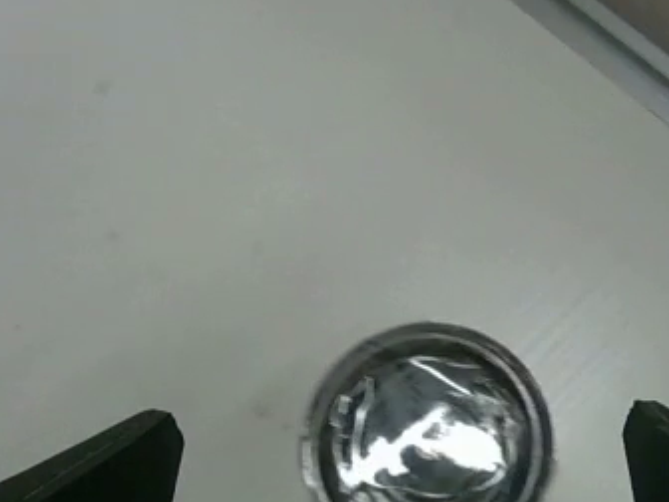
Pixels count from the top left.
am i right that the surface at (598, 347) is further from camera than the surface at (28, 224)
no
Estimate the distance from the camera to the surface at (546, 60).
38.5 centimeters
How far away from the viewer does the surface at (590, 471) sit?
29.6 centimeters
